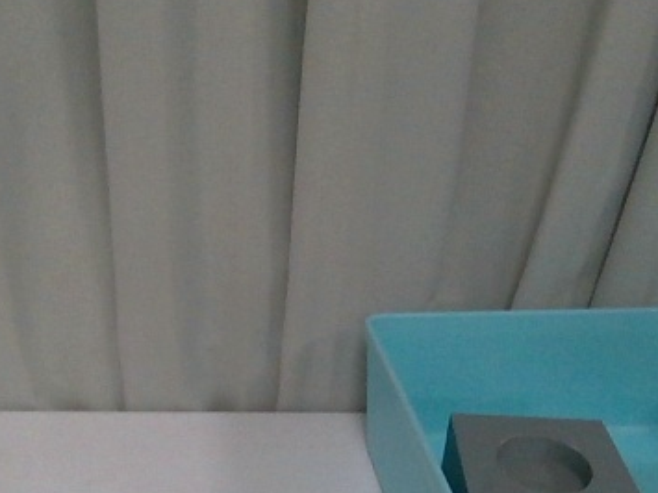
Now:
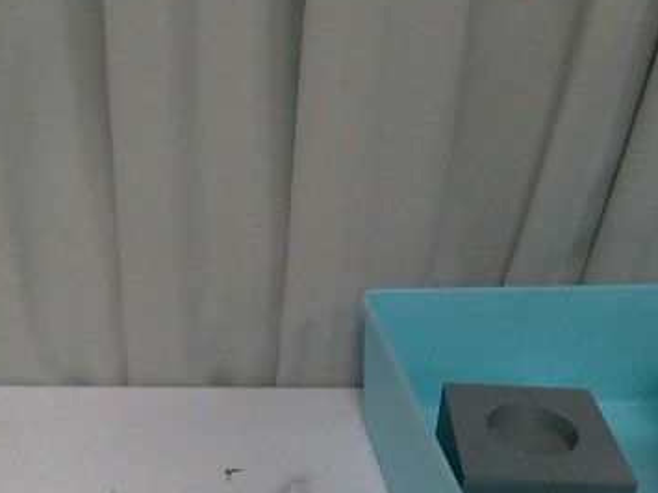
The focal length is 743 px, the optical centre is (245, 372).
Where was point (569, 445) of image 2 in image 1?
[583, 482]
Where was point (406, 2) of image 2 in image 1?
[411, 18]
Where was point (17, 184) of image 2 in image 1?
[8, 205]
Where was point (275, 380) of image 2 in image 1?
[275, 405]
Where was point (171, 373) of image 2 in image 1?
[168, 397]
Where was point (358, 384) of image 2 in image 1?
[361, 409]
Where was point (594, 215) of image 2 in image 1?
[605, 236]
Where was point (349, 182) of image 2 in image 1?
[352, 203]
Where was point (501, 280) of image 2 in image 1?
[510, 301]
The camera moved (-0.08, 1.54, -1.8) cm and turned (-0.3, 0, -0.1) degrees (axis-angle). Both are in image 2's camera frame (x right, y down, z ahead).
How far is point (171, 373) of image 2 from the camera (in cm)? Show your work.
Same point in image 1: (168, 397)
Lens distortion: small
Without the rotation = (168, 397) rotated by (0.3, 0, 0.1) degrees = (168, 393)
Disparity in y = 393 − 373 = 20 px
Pixels from centre = 393 − 372 = 21 px
Depth = (focal length × move down − pixels from centre × move ahead) ÷ disparity = (743 × 1.54 − 21 × (-1.8)) ÷ 20 = (1144.22 − (-37.8)) ÷ 20 = 1182.02 ÷ 20 = 59.1 cm
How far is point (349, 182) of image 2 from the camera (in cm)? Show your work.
Same point in image 1: (352, 203)
Lens distortion: small
Without the rotation = (352, 203) rotated by (0.3, 0, 0.1) degrees = (352, 199)
Disparity in y = 199 − 182 = 17 px
Pixels from centre = 199 − 372 = -173 px
Depth = (focal length × move down − pixels from centre × move ahead) ÷ disparity = (743 × 1.54 − (-173) × (-1.8)) ÷ 17 = (1144.22 − 311.4) ÷ 17 = 832.82 ÷ 17 = 49.0 cm
